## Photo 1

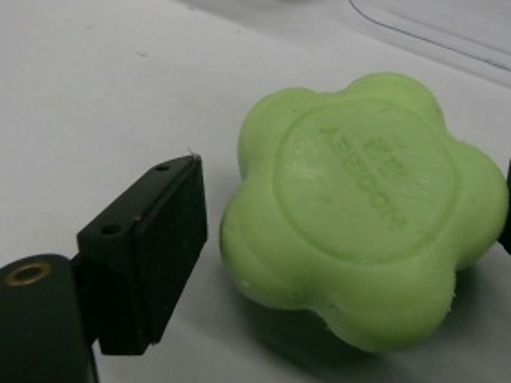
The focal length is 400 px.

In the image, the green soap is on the right.
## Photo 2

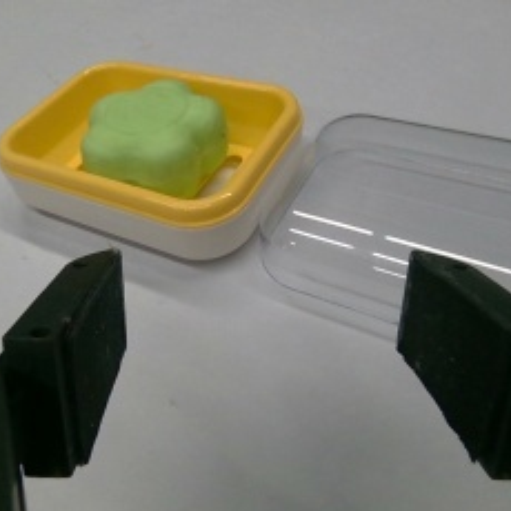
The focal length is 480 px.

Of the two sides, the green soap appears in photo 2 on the left.
